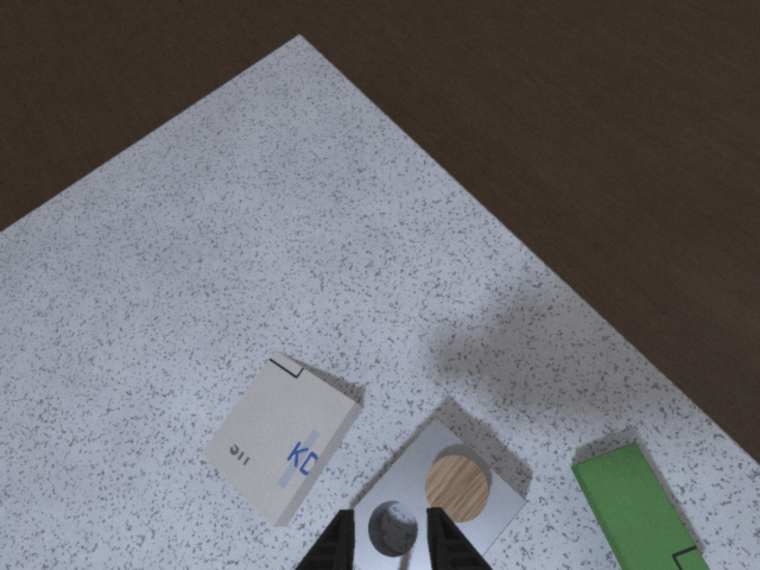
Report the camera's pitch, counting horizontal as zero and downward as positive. about 62 deg
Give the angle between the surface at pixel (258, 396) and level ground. about 15 deg
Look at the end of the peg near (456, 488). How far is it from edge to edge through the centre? about 3.4 cm
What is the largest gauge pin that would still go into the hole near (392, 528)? about 2.9 cm
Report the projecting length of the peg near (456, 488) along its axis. about 1.4 cm
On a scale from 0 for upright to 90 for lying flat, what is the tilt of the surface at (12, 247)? about 90 deg
